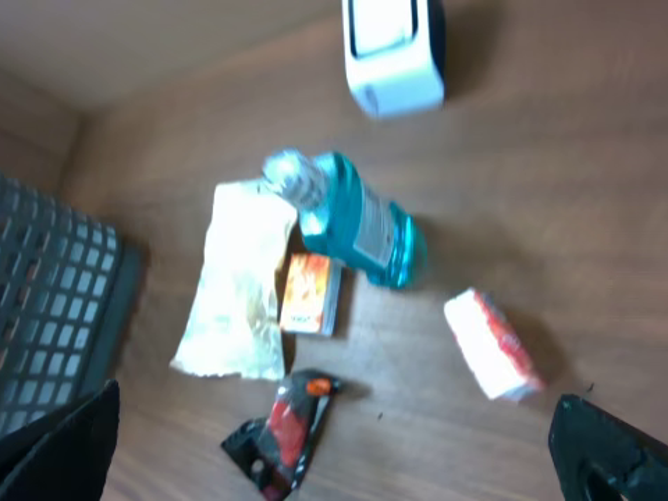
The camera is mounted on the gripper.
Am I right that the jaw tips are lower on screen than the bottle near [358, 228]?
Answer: Yes
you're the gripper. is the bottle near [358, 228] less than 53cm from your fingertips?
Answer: Yes
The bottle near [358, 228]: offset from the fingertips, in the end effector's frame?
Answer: 1.6cm to the right; 5.2cm down; 23.3cm forward
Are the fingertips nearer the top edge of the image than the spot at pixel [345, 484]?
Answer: Yes
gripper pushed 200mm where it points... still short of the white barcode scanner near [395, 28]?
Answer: Yes
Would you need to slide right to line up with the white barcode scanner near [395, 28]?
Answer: Yes
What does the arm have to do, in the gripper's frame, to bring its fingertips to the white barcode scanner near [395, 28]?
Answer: 5.5cm to the right; 8.4cm up; 39.1cm forward
